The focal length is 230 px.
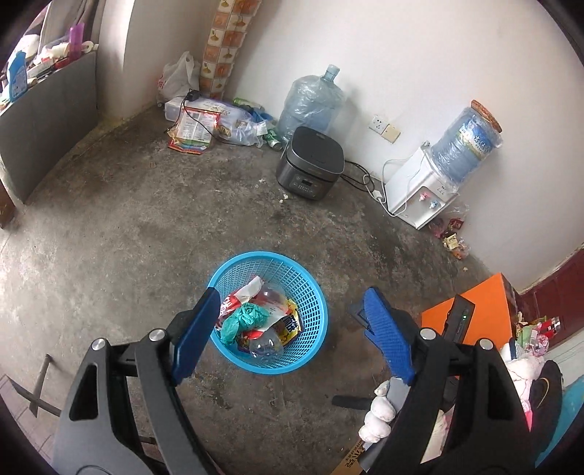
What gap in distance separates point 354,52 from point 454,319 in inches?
47.26

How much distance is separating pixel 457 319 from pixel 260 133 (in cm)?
102.9

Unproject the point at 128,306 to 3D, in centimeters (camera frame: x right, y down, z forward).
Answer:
(-44.6, 19.8, 46.1)

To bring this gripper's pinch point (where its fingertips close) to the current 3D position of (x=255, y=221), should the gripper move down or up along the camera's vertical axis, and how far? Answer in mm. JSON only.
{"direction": "up", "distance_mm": 73}

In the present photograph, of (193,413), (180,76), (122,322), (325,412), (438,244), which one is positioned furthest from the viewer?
(438,244)

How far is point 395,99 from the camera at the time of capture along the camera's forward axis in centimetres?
95.3

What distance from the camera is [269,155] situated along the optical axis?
1.017 meters

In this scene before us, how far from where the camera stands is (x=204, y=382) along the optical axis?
17.57 inches

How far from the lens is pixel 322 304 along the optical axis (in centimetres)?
46.1

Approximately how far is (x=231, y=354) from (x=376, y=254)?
2.536 feet

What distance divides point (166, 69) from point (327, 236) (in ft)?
3.708

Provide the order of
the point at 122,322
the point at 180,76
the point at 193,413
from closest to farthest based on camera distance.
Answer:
the point at 193,413 < the point at 122,322 < the point at 180,76

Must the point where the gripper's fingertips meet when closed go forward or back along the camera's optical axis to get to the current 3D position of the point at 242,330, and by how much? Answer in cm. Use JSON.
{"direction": "forward", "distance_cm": 27.7}

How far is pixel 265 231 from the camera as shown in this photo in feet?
2.539

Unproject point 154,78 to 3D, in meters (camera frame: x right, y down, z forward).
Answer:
(-0.700, -0.780, 0.763)

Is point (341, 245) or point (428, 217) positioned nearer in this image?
point (341, 245)

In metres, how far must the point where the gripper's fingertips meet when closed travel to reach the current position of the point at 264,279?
0.424

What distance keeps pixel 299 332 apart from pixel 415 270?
798mm

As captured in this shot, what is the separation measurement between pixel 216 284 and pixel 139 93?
3.466ft

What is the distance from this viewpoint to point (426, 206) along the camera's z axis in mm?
1096

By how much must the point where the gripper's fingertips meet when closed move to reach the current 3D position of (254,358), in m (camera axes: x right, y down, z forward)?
(-0.076, 0.214, 0.258)

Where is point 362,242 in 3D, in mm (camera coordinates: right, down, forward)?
(299, 41, 943)

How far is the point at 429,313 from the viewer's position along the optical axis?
0.816m

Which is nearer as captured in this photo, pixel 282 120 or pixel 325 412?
pixel 325 412

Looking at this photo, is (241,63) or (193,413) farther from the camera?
(241,63)

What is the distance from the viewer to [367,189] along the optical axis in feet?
3.938

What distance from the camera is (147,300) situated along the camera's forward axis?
0.496 m
